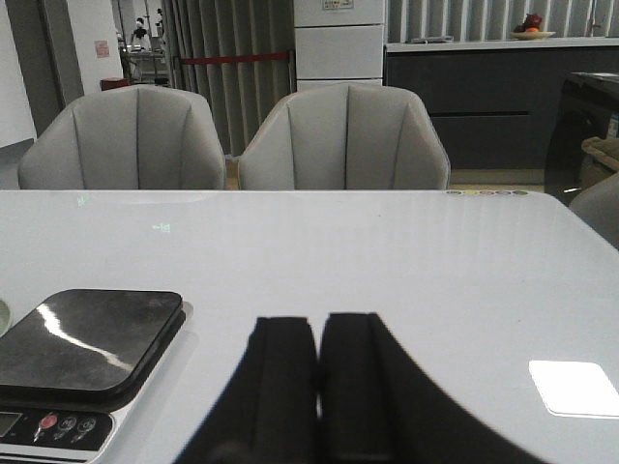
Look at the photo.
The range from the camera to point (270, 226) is 29.0 inches.
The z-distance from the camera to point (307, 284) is 22.1 inches.
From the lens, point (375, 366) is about 4.1 inches away.
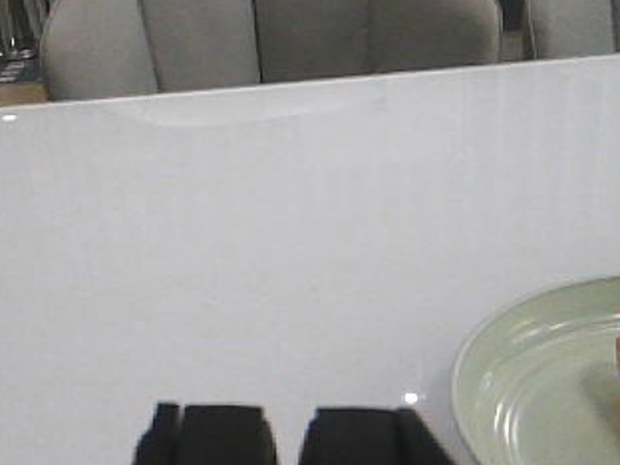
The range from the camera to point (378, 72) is 44.6 inches.
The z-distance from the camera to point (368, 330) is 19.2 inches.
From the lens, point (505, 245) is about 22.1 inches away.
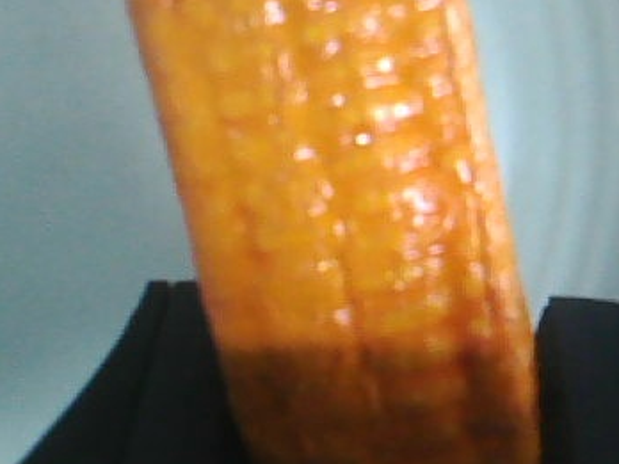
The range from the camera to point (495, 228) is 3.5 inches.
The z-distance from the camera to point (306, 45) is 3.2 inches.
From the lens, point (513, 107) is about 6.3 inches away.
